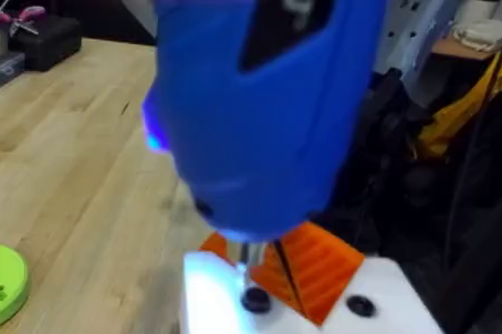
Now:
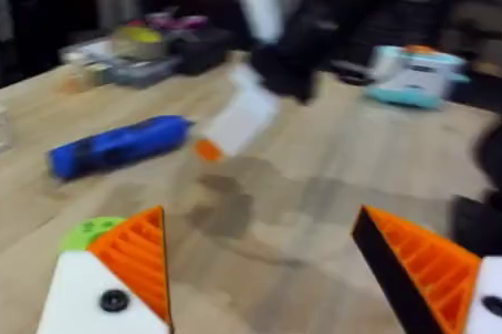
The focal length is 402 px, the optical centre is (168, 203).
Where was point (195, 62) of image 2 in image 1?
[41, 56]
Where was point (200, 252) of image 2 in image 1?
[81, 261]
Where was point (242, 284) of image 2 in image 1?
[130, 283]
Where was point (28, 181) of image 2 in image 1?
out of view
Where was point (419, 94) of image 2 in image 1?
hidden
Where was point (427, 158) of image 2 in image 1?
hidden
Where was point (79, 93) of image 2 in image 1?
out of view
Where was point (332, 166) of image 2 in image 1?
hidden
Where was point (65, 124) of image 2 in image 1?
out of view
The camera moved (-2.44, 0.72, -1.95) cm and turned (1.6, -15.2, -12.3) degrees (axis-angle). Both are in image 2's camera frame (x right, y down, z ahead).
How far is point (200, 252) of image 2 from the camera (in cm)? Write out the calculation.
Same point in image 1: (81, 261)
Lens distortion: small
Corrected for the turn = (81, 261) rotated by (-1.6, 15.2, 12.3) degrees = (177, 263)
Disparity in x = 177 − 200 = -23 px
Pixels from centre = 177 − 168 = 9 px
Depth = (focal length × move right − pixels from centre × move ahead) / disparity = (402 × (-2.44) − 9 × (-1.95)) / (-23) = (-980.88 − (-17.55)) / (-23) = -963.33 / (-23) = 41.9 cm
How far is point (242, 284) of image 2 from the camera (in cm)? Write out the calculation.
Same point in image 1: (130, 283)
Lens distortion: small
Corrected for the turn = (130, 283) rotated by (-1.6, 15.2, 12.3) degrees = (219, 297)
Disparity in x = 219 − 242 = -23 px
Pixels from centre = 219 − 168 = 51 px
Depth = (focal length × move right − pixels from centre × move ahead) / disparity = (402 × (-2.44) − 51 × (-1.95)) / (-23) = (-980.88 − (-99.45)) / (-23) = -881.43 / (-23) = 38.3 cm
